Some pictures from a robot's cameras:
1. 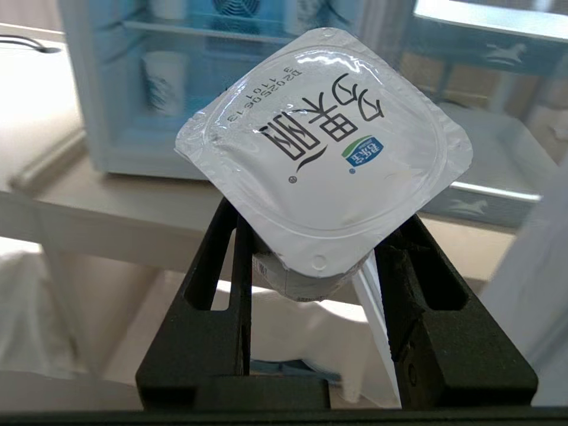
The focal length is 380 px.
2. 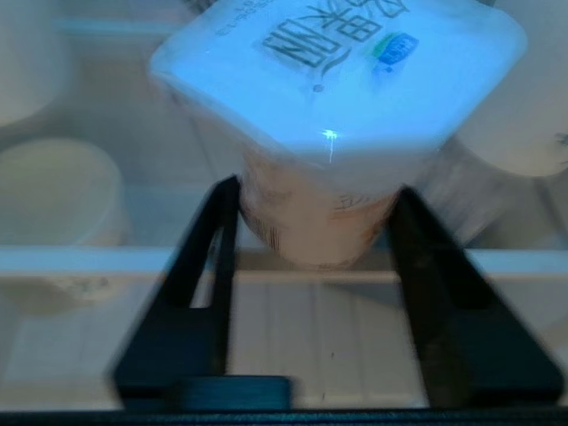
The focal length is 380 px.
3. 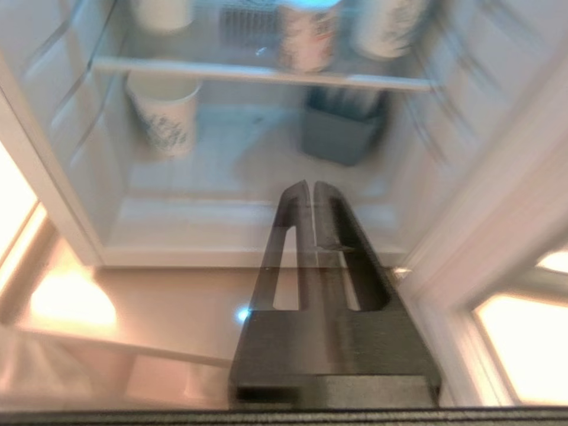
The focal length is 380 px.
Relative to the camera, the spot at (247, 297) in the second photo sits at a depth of 259 millimeters.
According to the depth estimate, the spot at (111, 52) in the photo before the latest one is 178 millimeters from the camera.
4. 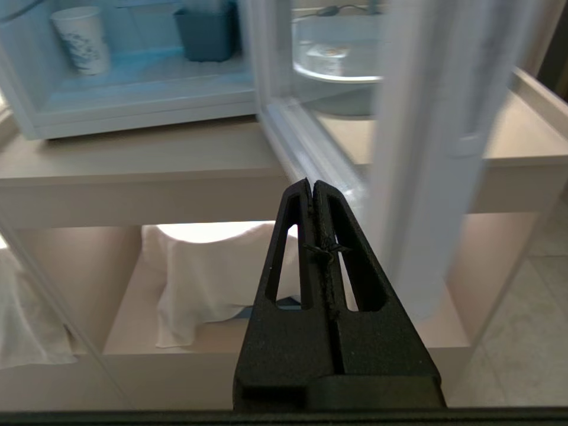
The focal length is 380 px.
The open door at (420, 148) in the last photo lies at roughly 198 millimeters from the camera.
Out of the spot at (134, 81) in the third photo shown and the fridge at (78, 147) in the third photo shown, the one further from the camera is the spot at (134, 81) in the third photo shown.
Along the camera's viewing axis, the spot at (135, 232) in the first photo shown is 539 millimeters out.
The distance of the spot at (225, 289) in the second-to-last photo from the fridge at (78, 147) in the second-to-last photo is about 211 millimeters.
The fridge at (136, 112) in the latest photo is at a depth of 557 millimeters.
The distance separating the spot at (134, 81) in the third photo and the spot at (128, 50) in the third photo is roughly 40 millimeters.
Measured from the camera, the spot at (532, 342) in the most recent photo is 1260 millimeters away.
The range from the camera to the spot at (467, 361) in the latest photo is 872 millimeters.
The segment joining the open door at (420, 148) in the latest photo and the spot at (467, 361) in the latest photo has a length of 840 millimeters.
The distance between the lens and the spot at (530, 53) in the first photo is 550 millimeters.
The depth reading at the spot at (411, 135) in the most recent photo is 194 millimeters.
